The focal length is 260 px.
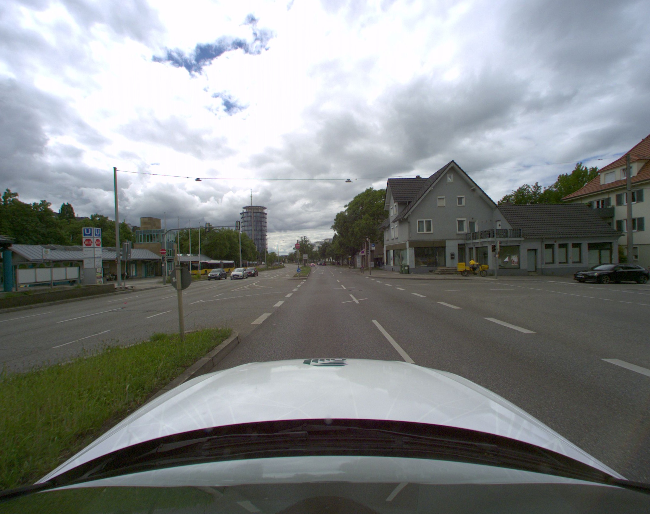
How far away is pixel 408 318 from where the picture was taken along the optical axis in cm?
719

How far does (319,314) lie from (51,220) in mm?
64073

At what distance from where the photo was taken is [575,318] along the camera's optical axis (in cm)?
695

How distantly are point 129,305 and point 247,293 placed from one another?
549cm

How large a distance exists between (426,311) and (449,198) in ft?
80.5

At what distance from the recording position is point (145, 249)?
48.8 meters

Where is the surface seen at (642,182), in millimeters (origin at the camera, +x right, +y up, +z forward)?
(31424, 7272, 26509)

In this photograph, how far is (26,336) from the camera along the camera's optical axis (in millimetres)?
6485

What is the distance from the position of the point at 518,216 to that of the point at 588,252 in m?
6.50

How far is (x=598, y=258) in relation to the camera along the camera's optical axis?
25110 mm

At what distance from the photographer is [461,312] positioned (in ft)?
25.6

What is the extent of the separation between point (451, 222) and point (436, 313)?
24284 millimetres

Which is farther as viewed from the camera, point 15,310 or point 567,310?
point 15,310

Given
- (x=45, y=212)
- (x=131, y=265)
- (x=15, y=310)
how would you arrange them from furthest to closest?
(x=45, y=212), (x=131, y=265), (x=15, y=310)

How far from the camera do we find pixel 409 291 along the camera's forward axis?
13834 mm

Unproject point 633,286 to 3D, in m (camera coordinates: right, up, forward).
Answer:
(19.09, -1.80, 16.54)

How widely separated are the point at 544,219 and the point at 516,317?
85.8 ft

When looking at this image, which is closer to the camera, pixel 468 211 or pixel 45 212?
pixel 468 211

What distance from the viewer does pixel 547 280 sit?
69.1 ft

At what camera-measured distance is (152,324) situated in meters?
7.11

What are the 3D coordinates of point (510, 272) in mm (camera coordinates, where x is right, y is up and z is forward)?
(17287, -1430, 24715)

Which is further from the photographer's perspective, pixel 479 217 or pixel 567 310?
pixel 479 217

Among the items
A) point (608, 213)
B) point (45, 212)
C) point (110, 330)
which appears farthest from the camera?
point (45, 212)
